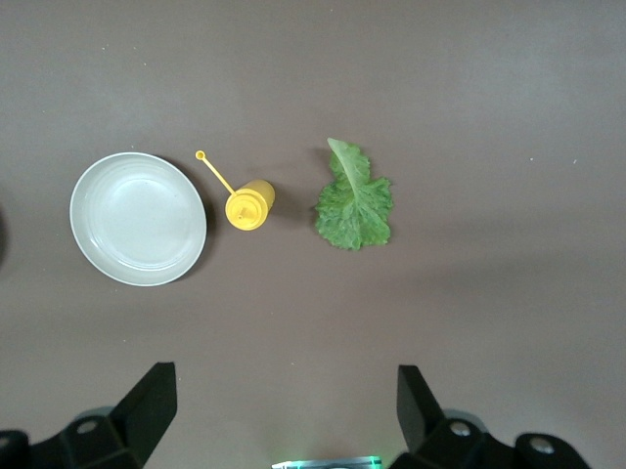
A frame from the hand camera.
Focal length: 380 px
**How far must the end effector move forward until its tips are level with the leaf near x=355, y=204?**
0.387 metres.

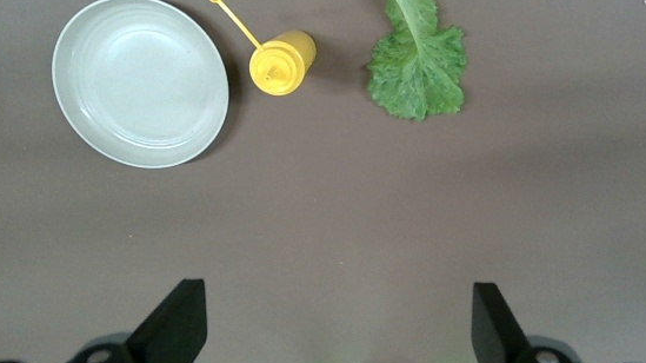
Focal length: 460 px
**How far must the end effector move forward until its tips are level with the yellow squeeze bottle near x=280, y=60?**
0.230 metres.

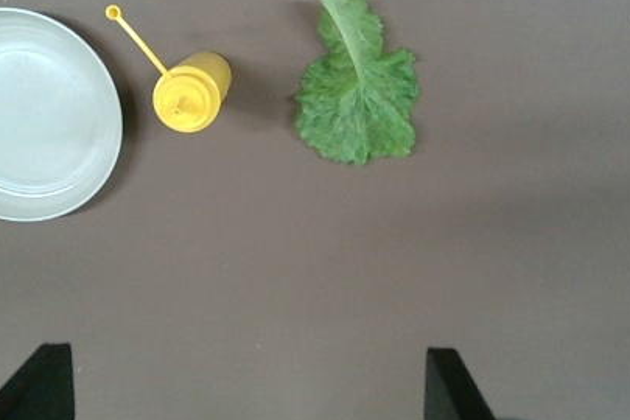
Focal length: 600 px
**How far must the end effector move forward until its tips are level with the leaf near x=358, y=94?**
0.387 metres.

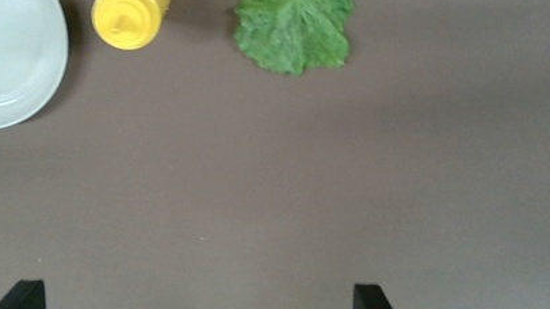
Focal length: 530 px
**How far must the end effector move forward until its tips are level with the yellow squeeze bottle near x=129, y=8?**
0.209 metres.

